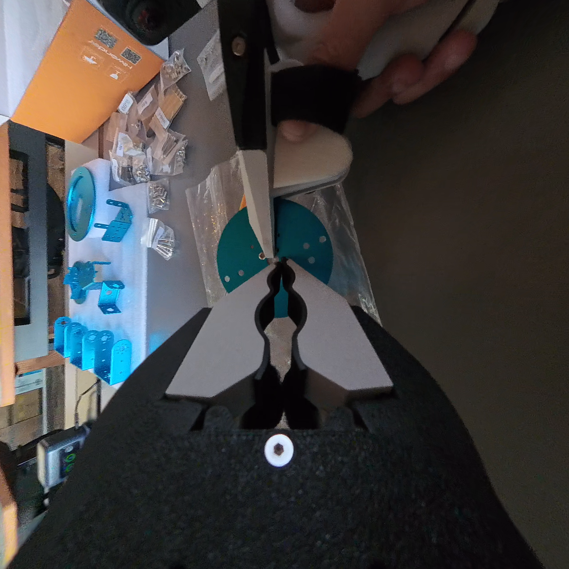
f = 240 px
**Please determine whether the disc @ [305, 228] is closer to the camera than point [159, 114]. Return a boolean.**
True

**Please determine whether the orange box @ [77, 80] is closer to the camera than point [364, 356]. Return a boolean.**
False

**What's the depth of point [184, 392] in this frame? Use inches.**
2.5 inches.

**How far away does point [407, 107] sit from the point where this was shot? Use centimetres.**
15.5 centimetres.

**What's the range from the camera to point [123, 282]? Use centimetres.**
35.7 centimetres.

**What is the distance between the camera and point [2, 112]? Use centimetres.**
36.7 centimetres.

